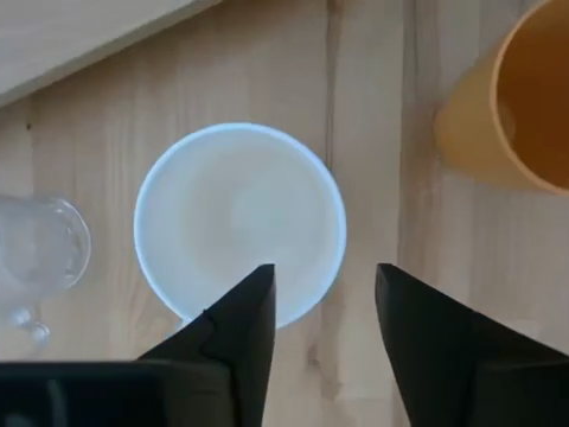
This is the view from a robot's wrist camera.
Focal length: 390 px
gripper-frame in-plane gripper move to the handle at (40, 330): Left: 7 inches / down: 4 inches.
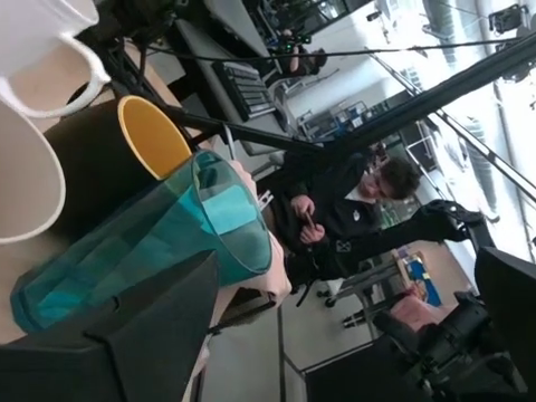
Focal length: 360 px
gripper-frame in-plane gripper move to the white mug at (9, 172): Left: 7 inches / up: 0 inches.
